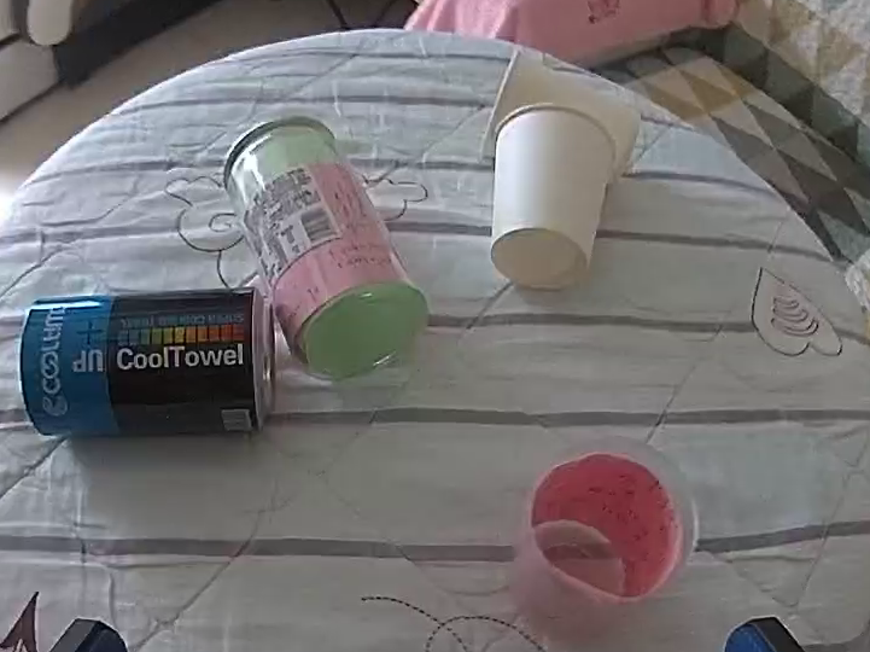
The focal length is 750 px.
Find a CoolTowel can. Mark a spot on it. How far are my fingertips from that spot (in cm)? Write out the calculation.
Where the fingertips would meet: at (420, 607), depth ≈ 13.1 cm
CoolTowel can: at (179, 364), depth ≈ 30.0 cm
Ahead = object depth − fingertip depth = 30.0 − 13.1 = 16.9 cm
Right of the fingertips ≈ -10.1 cm
Down from the fingertips ≈ -5.6 cm
Distance = √(ahead² + right² + down²) = √(16.9² + (-10.1)² + (-5.6)²) = 20.5 cm
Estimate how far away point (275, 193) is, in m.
0.35
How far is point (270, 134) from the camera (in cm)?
36.6
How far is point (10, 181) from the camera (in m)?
1.44
